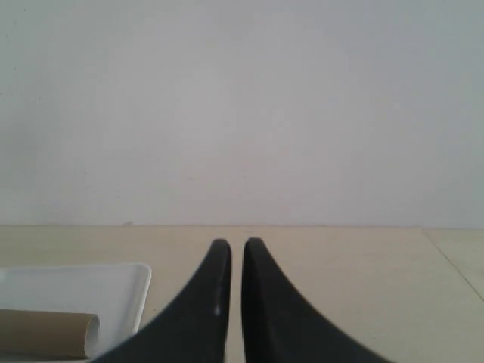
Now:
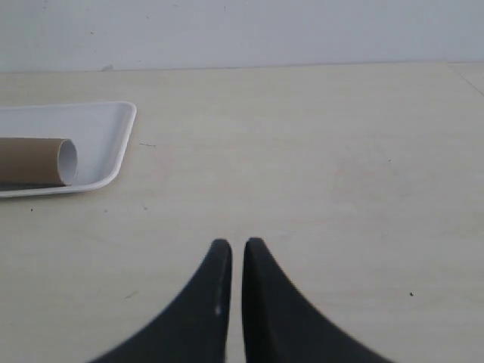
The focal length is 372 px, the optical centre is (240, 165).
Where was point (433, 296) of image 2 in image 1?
out of view
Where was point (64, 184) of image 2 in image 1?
[87, 357]
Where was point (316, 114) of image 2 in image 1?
[308, 282]
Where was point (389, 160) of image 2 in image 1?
[373, 339]
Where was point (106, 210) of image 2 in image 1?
out of view
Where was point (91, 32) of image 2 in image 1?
[118, 196]
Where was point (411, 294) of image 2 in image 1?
out of view
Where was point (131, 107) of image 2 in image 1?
[147, 269]
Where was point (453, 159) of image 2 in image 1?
[428, 340]
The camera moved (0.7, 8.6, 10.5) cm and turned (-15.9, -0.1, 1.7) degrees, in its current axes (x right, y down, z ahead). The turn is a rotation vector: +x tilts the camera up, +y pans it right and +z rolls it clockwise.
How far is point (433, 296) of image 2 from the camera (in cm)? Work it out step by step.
Same point in image 1: out of view, so can't triangulate
Depth by eye ~ 29.5 cm
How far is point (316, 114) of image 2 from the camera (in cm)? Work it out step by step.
Same point in image 1: (308, 282)
Lens distortion: small
With the camera's turn undone = (308, 282) rotated by (15.9, 0.1, -1.7) degrees = (307, 173)
Parallax in y = 173 - 114 = 59 px
Pixels from centre = 173 - 165 = 8 px
Depth = (focal length * move down - pixels from centre * move ahead) / parallax = (372 * 8.6 - 8 * 10.5) / 59 = (3199.2 - 84) / 59 = 3115.2 / 59 = 52.8 cm
